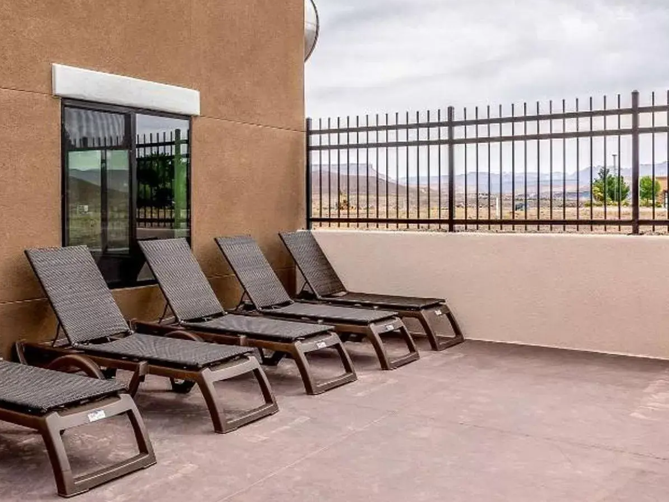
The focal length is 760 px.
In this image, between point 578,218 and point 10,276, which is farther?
point 578,218

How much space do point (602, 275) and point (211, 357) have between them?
438 centimetres

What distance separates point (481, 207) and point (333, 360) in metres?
2.60

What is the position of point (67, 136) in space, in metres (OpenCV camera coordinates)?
(-2.23, -0.96, 6.04)

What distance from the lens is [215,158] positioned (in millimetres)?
7821

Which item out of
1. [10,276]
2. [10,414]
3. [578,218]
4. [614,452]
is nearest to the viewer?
[10,414]

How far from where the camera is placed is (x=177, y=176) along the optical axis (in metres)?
7.32

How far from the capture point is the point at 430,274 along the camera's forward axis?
855 centimetres

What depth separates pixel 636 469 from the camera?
4376 millimetres

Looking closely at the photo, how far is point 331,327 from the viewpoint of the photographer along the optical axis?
6.73m

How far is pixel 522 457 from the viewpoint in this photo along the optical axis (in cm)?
451

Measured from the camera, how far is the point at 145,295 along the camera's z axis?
6.93 metres

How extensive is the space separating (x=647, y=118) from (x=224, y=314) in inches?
178

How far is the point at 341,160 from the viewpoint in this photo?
926 cm

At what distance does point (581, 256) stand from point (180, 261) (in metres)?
3.94

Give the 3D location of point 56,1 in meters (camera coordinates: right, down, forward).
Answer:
(-2.27, -2.03, 5.88)

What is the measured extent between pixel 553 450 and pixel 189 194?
425 centimetres

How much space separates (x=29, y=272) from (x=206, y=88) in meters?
2.87

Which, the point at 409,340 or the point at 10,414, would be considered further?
the point at 409,340

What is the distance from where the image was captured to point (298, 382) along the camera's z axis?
247 inches

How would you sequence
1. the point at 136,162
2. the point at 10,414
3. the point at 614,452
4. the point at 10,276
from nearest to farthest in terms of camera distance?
1. the point at 10,414
2. the point at 614,452
3. the point at 10,276
4. the point at 136,162

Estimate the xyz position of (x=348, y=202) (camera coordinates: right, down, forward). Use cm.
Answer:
(11, -59, 931)

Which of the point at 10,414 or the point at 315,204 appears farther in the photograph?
the point at 315,204
